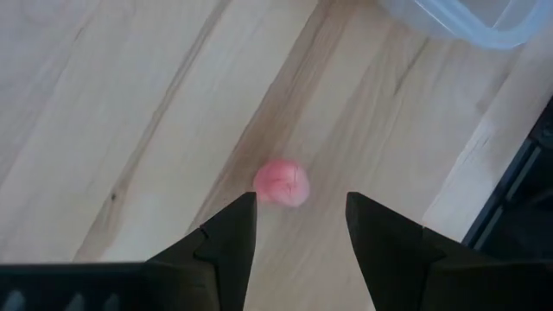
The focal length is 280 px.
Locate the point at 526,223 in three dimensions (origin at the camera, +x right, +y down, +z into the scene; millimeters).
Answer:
(193, 51, 216)

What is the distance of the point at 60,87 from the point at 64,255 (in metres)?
0.091

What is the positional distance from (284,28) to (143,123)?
0.309 ft

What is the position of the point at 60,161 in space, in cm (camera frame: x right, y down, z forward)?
(-11.5, 0.2, 14.6)

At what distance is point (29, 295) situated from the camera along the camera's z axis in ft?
0.116

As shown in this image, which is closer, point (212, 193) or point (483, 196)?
point (212, 193)

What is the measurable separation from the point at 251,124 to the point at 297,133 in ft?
0.092

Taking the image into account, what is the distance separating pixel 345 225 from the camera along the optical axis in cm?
18.7

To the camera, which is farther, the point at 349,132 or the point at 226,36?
the point at 349,132

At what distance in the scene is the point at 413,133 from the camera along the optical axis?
0.185 m

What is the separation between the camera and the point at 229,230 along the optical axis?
7.3cm

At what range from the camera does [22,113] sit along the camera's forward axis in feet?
0.455

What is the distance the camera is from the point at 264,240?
0.579 feet

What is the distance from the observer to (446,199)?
20.0 cm

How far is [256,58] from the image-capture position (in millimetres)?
157

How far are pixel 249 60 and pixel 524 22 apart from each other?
134 mm

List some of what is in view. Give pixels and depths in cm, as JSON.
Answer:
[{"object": "pink ball", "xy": [282, 182], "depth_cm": 15.2}]

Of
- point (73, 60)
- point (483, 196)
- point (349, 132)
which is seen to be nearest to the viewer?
point (73, 60)
